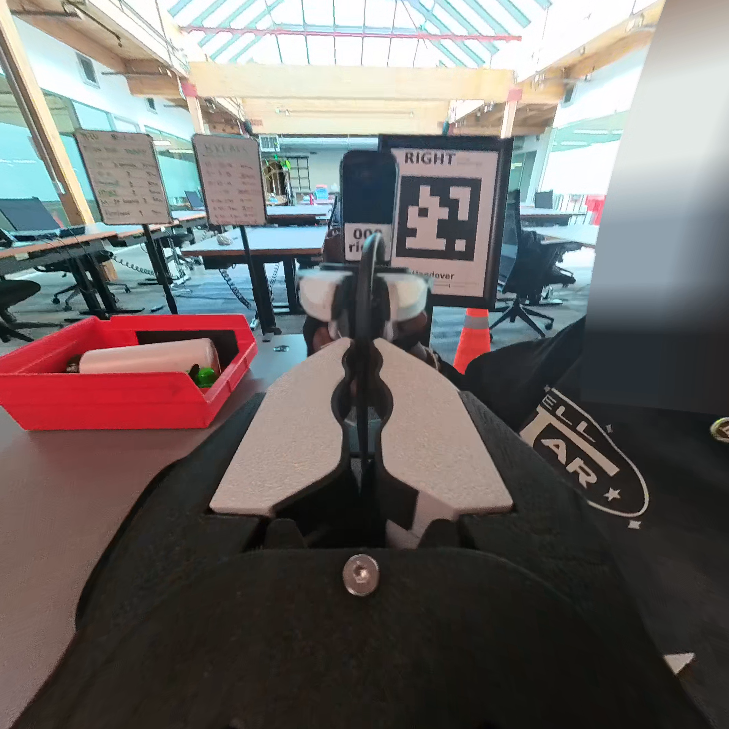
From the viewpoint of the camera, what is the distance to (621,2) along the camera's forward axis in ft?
12.59

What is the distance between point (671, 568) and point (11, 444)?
2.316 ft

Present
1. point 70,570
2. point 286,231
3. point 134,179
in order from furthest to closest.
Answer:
point 286,231 → point 134,179 → point 70,570

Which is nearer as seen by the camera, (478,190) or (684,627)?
(684,627)

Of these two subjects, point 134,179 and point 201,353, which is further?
point 134,179

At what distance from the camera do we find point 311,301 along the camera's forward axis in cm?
14.6

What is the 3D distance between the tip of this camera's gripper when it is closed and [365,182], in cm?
15.7

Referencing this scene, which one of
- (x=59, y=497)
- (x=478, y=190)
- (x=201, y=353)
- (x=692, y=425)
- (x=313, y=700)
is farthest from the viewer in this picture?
(x=478, y=190)

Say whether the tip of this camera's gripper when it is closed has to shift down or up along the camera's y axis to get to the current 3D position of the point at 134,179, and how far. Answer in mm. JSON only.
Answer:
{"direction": "up", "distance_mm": 734}

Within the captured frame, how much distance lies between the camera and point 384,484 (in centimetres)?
7.3

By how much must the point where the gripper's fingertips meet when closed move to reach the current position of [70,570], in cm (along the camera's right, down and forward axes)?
(-26.4, 19.5, 13.2)

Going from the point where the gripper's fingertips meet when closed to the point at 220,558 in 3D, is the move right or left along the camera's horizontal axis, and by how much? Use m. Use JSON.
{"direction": "left", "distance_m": 0.025}

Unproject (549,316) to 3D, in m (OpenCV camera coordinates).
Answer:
(1.546, -0.399, 2.560)

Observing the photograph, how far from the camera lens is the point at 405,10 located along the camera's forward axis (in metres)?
4.78

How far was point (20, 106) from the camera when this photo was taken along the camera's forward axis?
315.4 cm

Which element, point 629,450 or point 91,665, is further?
point 629,450

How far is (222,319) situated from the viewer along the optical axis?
568 mm

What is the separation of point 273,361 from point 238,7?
7320 millimetres

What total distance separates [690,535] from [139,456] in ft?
1.75

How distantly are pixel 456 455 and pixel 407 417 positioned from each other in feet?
0.06

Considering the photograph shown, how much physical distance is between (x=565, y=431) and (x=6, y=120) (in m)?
7.16

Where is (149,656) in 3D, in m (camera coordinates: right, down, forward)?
(-0.029, 0.039, 0.041)

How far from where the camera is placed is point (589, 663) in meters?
0.04

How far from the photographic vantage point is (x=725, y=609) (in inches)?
6.16

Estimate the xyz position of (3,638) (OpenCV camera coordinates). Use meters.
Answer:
(-0.276, 0.209, 0.233)

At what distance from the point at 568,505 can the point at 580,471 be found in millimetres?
235

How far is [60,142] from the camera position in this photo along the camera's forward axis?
3.43 meters
